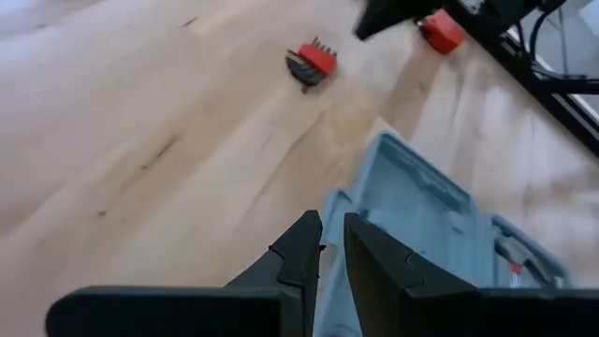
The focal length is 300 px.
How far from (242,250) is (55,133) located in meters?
0.123

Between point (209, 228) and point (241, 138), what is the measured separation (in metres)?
0.070

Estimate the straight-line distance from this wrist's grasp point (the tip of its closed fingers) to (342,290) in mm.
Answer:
100

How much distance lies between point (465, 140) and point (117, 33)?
1.184 ft

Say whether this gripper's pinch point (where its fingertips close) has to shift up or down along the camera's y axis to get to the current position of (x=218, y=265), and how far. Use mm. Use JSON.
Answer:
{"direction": "down", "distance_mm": 36}

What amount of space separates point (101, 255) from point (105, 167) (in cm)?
4.9

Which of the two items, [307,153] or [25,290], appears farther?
[307,153]

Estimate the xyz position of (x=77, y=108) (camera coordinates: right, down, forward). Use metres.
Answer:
(-0.131, -0.037, 0.175)

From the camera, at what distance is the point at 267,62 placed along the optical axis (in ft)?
0.855

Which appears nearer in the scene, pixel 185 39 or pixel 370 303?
pixel 370 303

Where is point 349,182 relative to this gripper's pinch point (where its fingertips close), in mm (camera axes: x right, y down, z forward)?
(29, -10, 138)

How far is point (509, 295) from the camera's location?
0.114 ft

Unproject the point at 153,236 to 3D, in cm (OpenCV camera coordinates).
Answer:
(-8.2, 3.6, 16.6)

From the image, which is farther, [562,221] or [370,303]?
[562,221]

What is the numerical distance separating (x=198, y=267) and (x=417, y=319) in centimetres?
14.6

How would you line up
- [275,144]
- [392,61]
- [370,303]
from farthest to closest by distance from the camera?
1. [392,61]
2. [275,144]
3. [370,303]

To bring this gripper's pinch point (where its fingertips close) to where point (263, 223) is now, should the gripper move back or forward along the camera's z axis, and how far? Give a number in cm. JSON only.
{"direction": "forward", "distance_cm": 9.0}

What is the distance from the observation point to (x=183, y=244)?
0.564 ft

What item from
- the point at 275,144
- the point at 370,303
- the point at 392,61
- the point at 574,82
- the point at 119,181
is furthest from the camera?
the point at 574,82

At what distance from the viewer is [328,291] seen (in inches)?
7.14

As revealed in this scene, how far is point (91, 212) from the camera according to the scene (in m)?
0.157

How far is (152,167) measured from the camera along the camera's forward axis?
0.181 metres

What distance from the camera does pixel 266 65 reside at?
0.848 feet

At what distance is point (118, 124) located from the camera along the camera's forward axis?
0.182m

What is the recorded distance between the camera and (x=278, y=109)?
245 millimetres

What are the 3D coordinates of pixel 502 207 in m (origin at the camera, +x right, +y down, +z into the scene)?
(0.225, 0.041, 0.338)

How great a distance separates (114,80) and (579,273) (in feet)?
1.677
